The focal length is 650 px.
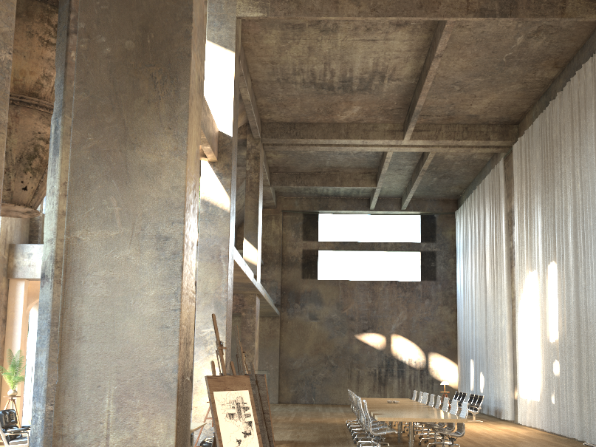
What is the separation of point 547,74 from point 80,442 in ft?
51.5

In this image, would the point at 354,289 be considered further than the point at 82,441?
Yes

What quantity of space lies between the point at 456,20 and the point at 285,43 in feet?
14.0

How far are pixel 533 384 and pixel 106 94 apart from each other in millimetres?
15307

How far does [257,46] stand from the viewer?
16.3 m

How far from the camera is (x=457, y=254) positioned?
28.5 m

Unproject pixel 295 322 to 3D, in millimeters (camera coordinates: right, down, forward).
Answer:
(-134, 4483, 29126)

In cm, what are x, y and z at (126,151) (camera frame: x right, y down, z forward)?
(-158, -66, 609)

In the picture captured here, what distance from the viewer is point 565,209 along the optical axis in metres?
16.0

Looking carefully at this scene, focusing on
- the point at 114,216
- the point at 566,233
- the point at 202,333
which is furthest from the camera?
the point at 566,233

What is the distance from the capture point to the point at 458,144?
2114 cm

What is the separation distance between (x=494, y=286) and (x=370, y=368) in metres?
8.43

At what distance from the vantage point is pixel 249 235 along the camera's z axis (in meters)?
20.4

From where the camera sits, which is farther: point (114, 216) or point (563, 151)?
point (563, 151)

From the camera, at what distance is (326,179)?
26308 millimetres

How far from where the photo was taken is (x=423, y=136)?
20888 mm

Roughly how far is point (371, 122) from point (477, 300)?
8.43m

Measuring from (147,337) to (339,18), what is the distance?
9961mm

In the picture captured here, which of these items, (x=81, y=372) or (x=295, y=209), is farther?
(x=295, y=209)

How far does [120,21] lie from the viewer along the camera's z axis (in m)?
6.37

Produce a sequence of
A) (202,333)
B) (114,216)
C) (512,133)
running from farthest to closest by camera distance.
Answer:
(512,133), (202,333), (114,216)

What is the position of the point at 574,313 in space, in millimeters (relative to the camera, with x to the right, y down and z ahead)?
(6444, 2092, 14890)

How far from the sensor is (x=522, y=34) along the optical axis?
50.8 feet
